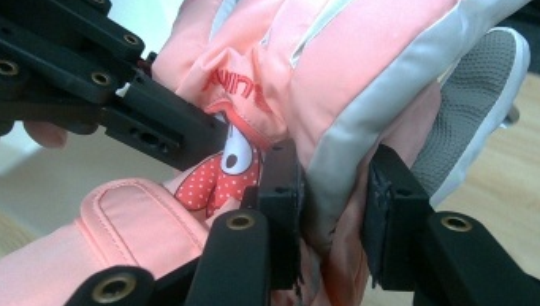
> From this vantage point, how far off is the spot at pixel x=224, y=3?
13 cm
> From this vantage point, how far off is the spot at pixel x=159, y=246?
8 cm
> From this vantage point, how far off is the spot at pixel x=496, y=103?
11 cm
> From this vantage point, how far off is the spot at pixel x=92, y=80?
10 cm
